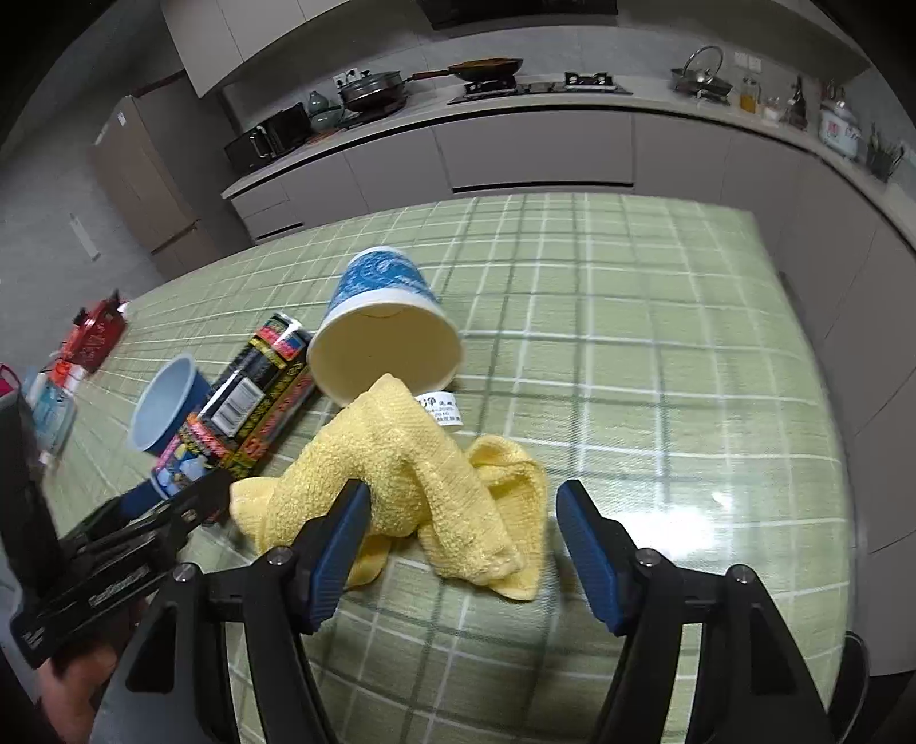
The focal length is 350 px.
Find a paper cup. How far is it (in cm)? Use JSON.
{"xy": [389, 327], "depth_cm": 14.8}
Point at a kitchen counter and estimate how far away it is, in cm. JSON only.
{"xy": [535, 99], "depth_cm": 91.9}
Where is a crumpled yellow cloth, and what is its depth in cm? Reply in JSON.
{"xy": [411, 481], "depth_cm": 12.7}
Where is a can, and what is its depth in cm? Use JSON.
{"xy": [245, 400], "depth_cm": 16.2}
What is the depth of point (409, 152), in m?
1.20
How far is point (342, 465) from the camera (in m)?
0.12
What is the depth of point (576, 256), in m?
0.23
